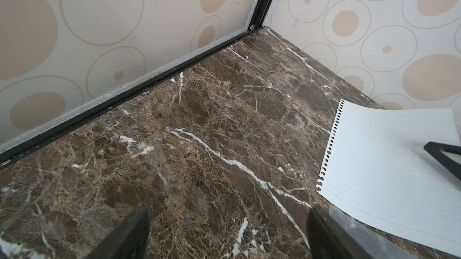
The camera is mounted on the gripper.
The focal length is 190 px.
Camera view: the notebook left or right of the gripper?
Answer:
right
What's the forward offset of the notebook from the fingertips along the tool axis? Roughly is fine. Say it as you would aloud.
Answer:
eighteen centimetres
